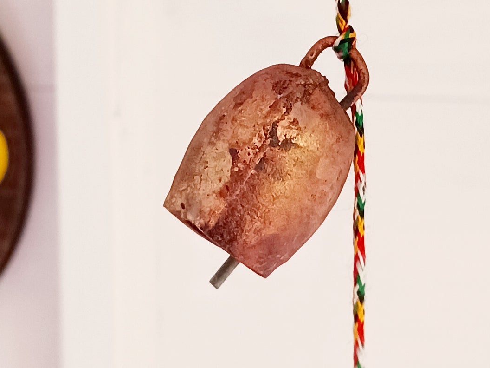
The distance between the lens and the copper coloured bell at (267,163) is 27 centimetres.
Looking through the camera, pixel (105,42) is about 39 centimetres away.
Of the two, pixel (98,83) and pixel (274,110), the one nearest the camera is pixel (274,110).
